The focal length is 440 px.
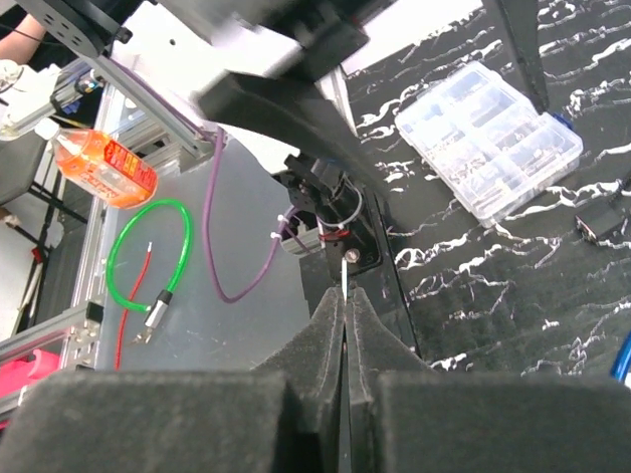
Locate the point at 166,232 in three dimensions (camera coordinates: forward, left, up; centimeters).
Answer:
(77.2, 25.5, 0.7)

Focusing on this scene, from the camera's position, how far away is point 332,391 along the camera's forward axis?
0.070 meters

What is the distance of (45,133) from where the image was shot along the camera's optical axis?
731mm

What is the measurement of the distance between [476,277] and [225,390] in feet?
1.541

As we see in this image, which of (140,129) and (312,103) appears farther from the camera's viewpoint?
(140,129)

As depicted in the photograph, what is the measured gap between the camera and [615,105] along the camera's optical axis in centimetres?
47.5

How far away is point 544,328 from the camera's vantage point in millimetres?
406

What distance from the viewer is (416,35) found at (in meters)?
0.706

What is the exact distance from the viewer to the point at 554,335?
39.8cm

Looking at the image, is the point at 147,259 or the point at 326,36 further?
the point at 147,259

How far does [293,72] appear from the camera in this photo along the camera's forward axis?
0.699 ft

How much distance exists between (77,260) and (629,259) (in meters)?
2.502

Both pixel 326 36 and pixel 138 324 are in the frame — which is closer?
pixel 326 36

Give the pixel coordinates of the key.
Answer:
(344,277)

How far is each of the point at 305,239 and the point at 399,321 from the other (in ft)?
0.602

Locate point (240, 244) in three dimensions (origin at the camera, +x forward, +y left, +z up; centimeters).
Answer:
(67.2, 11.2, -1.2)

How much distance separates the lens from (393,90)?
0.669m

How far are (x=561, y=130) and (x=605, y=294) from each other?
7.05 inches
